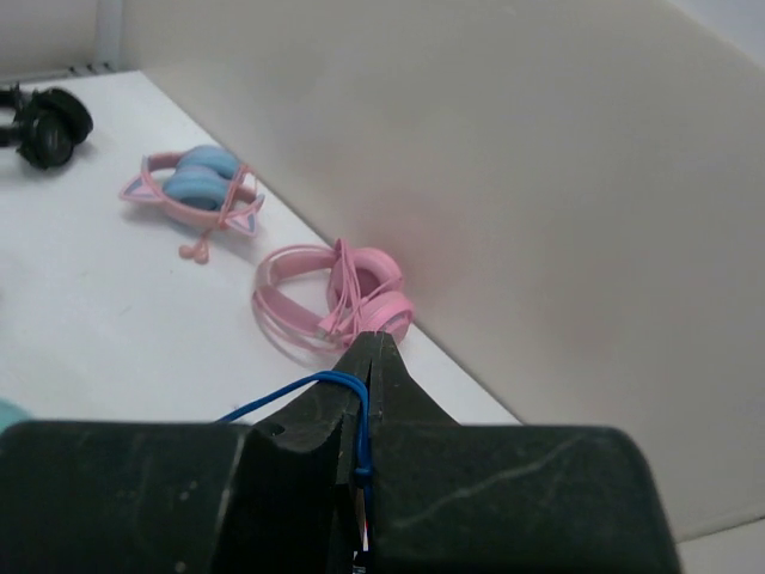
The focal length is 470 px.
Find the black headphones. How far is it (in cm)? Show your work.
Location: (51, 120)
Edges: (46, 90), (46, 169)
Size in pixels = 169 - 90 = 79 px
Actual size ≈ 9.8 cm
Depth = focal length × actual size / size in pixels = 470 × 9.8 / 79 = 58.3 cm
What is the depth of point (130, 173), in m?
0.65
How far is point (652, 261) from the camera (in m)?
0.53
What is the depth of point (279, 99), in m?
0.68
